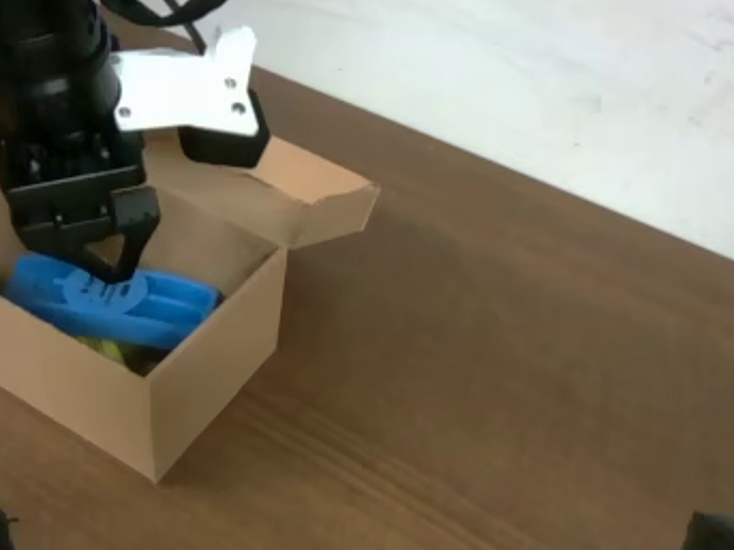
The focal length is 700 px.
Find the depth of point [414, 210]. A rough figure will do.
~26 inches
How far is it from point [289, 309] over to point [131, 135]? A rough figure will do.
~9 inches
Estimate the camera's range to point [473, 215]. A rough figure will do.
~26 inches
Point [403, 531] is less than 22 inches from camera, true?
Yes
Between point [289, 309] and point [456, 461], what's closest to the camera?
Point [456, 461]
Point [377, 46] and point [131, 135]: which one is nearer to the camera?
Point [131, 135]
